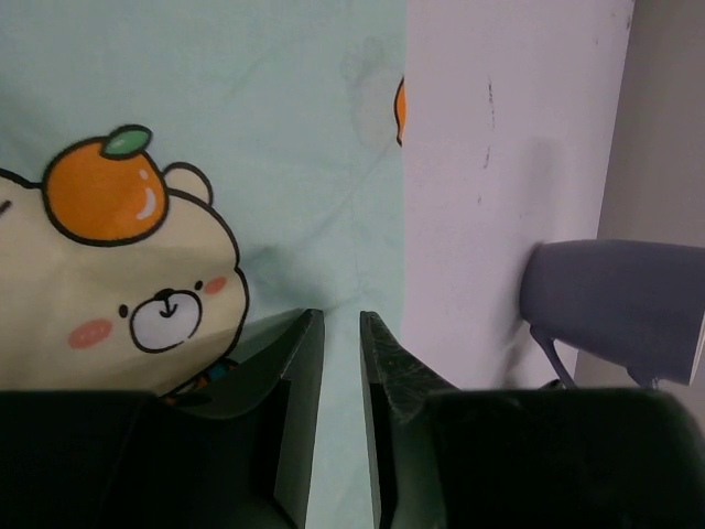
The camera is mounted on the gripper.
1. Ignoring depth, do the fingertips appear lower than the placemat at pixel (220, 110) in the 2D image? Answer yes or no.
yes
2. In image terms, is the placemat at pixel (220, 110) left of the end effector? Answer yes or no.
yes
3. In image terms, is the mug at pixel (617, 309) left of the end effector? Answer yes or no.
no
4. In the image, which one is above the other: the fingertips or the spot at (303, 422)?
the fingertips
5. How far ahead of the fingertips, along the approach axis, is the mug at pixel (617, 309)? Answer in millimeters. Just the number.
59
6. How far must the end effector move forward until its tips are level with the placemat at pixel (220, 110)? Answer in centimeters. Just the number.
2.1
